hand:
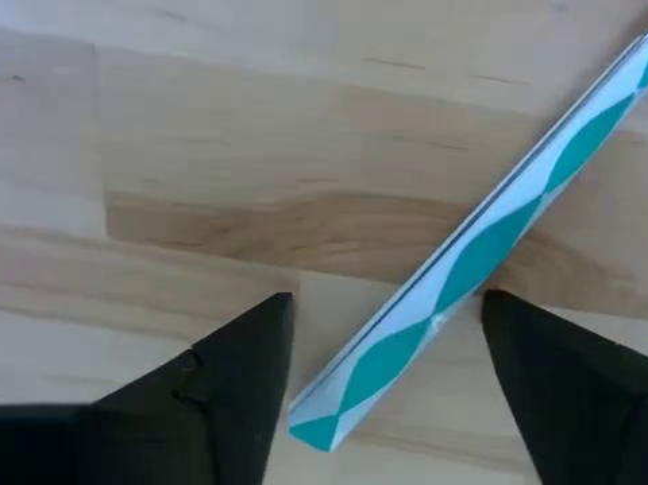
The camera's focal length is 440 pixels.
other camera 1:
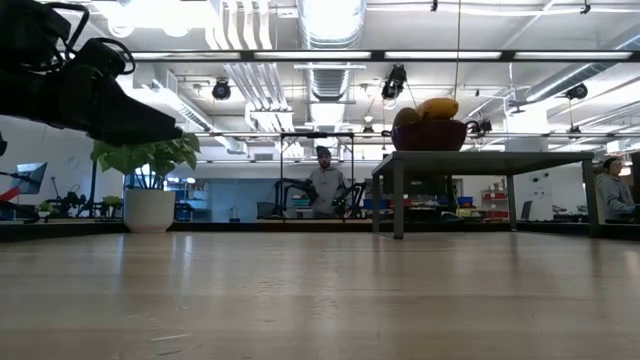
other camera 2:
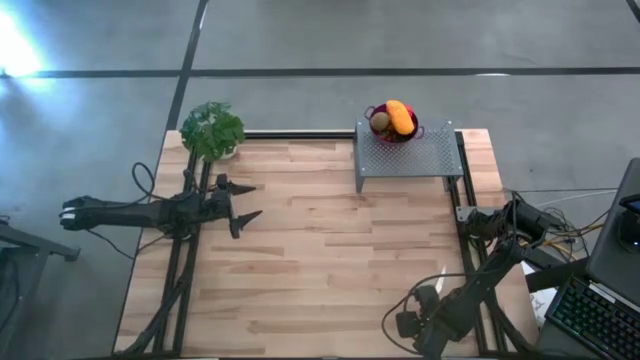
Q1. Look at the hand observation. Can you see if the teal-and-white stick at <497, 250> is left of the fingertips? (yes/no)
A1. no

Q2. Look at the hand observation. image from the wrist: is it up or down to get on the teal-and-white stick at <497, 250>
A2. Go up to aim at the teal-and-white stick at <497, 250>.

